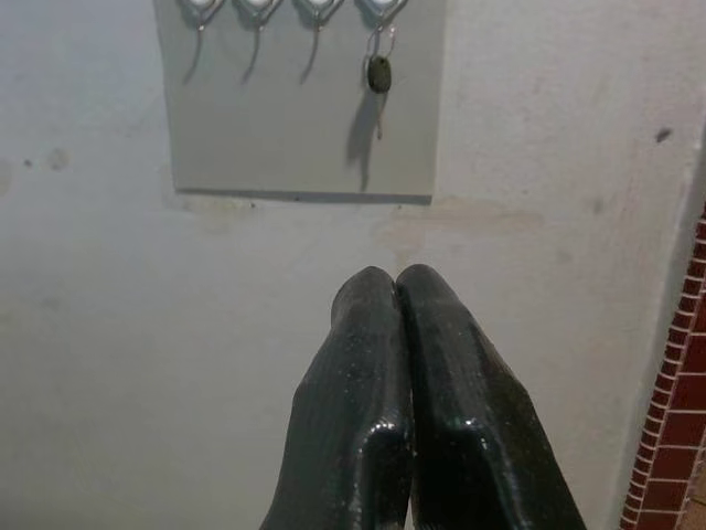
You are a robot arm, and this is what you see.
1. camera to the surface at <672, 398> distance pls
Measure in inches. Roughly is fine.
Roughly 19 inches from the viewpoint.
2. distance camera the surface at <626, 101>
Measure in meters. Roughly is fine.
Looks like 0.43 meters.
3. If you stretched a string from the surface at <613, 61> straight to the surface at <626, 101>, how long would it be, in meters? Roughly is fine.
It comes to 0.04 meters.
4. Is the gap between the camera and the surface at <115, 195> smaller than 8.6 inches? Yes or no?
No.
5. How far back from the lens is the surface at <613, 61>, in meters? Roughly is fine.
0.42 meters, roughly.
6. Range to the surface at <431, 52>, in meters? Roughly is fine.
Roughly 0.43 meters from the viewpoint.
